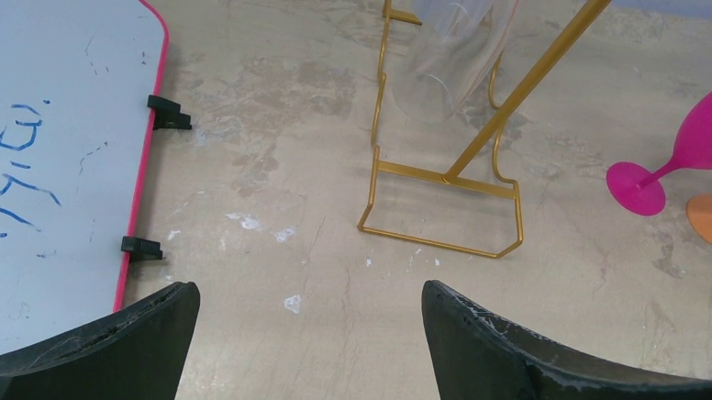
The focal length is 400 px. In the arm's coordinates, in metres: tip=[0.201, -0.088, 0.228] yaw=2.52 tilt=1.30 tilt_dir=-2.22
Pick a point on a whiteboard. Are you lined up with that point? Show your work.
Whiteboard: pixel (49, 66)
Where the gripper would land, going straight down: (289, 365)
Gap right in the picture ~ -0.208 m
Gap up in the picture ~ 0.210 m
Picture right, in the arm's axes = (cos(yaw), sin(yaw)) = (cos(2.52), sin(2.52)) = (-0.813, 0.582)
Picture up, in the arm's axes = (-sin(yaw), cos(yaw)) = (-0.582, -0.813)
Move = gap right * picture right + gap up * picture up = -0.208 * (-0.813, 0.582) + 0.210 * (-0.582, -0.813) = (0.047, -0.292) m
Goal = tip + move = (0.201, -0.088) + (0.047, -0.292) = (0.248, -0.380) m
Distance to move = sqrt(0.047**2 + (-0.292)**2) = 0.296 m
Lined up (within 0.02 m)? 0.296 >= 0.02, so no
